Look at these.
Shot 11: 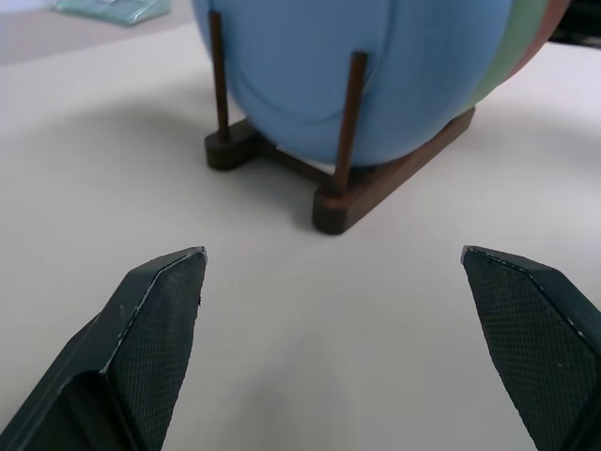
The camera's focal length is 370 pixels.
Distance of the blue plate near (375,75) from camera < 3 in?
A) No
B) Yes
A) No
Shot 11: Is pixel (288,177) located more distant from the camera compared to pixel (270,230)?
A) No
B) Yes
B) Yes
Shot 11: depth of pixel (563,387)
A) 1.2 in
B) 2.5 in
B) 2.5 in
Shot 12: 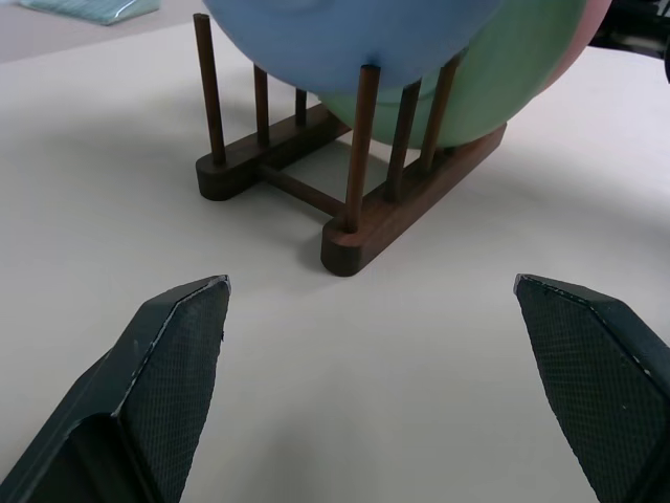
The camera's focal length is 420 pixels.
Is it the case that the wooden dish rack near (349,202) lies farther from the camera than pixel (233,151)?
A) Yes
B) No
B) No
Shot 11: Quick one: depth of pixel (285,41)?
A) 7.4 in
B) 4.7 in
A) 7.4 in
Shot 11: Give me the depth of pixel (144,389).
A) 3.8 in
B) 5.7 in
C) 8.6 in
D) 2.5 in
D) 2.5 in
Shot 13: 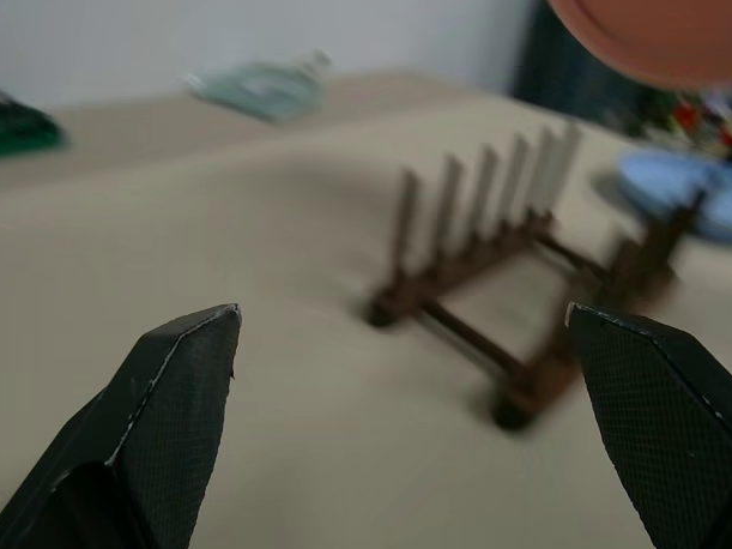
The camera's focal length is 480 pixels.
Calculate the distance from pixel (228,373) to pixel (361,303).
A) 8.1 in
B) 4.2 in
A) 8.1 in
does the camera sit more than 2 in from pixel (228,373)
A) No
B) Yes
B) Yes
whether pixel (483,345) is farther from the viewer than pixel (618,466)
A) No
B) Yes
B) Yes
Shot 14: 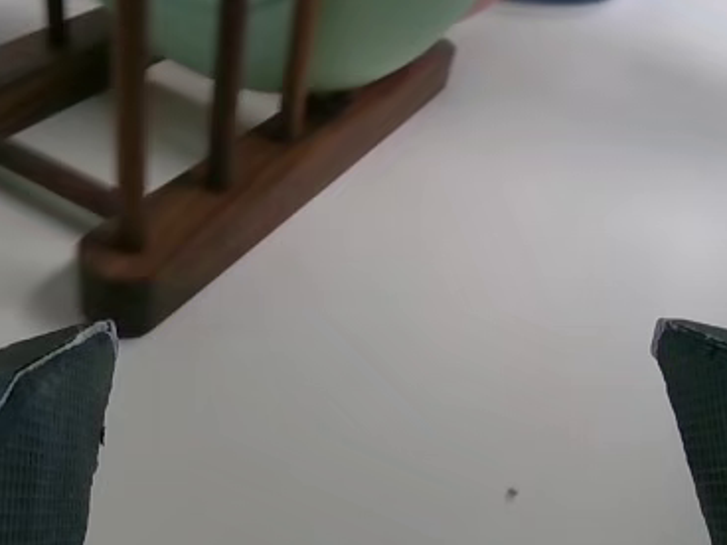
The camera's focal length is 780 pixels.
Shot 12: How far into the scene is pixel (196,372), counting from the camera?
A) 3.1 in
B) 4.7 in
A) 3.1 in
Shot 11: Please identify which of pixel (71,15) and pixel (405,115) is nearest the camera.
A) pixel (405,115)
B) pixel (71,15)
A) pixel (405,115)
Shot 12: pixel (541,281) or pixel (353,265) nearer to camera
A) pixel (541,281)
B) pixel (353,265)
A) pixel (541,281)
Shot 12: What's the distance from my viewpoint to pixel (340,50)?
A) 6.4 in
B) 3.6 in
A) 6.4 in
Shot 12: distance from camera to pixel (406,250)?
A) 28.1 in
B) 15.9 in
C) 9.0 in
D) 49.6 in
C) 9.0 in
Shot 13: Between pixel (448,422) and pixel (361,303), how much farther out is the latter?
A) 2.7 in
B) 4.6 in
A) 2.7 in
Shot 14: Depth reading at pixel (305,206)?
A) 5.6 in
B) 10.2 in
B) 10.2 in
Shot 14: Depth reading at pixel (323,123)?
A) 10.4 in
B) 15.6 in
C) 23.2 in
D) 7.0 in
A) 10.4 in
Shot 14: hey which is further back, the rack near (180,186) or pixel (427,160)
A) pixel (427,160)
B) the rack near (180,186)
A) pixel (427,160)
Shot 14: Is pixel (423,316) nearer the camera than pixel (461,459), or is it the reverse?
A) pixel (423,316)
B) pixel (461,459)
B) pixel (461,459)
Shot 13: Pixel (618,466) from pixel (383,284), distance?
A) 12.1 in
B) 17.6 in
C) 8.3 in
C) 8.3 in
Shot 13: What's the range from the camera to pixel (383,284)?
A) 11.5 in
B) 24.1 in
A) 11.5 in
